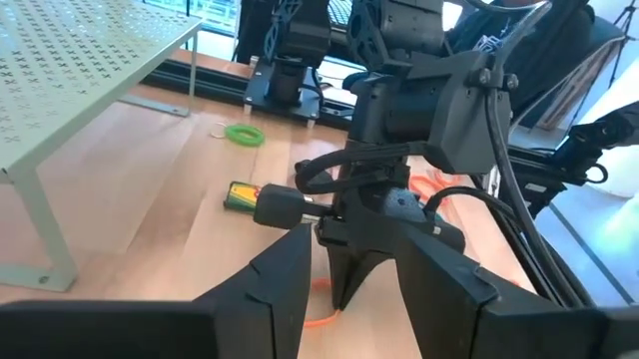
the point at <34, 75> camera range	23 cm
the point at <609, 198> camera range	264 cm
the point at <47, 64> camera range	24 cm
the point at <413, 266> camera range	9 cm
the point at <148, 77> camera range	50 cm
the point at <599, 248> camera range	204 cm
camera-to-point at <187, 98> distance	52 cm
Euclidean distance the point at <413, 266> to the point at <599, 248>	265 cm
